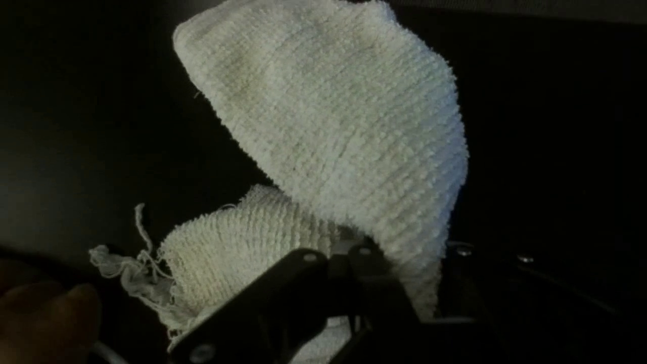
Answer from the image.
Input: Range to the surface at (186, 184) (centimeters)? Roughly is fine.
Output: Estimated at 23 centimeters.
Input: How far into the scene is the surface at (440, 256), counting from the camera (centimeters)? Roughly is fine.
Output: Depth: 13 centimeters.
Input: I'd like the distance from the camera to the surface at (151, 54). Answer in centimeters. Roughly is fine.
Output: It's 23 centimeters away.
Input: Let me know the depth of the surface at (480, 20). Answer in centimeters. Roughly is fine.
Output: 25 centimeters or so.
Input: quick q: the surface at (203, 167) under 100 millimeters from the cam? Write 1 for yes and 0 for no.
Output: 0
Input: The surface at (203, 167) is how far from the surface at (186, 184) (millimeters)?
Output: My estimate is 15 millimeters.
